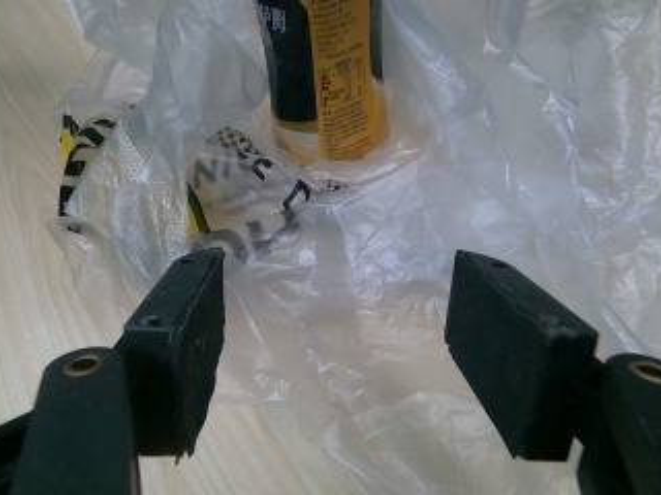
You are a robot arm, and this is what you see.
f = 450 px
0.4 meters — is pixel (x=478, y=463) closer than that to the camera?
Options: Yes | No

Yes

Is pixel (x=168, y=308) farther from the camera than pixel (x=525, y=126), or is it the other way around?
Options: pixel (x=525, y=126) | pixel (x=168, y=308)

pixel (x=525, y=126)

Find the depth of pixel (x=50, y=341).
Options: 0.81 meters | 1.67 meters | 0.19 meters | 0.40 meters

0.19 meters

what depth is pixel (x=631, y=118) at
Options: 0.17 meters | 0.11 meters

0.17 meters

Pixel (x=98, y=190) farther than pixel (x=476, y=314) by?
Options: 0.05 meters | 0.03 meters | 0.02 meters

0.05 meters

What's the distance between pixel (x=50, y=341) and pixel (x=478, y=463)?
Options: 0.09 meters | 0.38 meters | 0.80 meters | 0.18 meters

0.18 meters

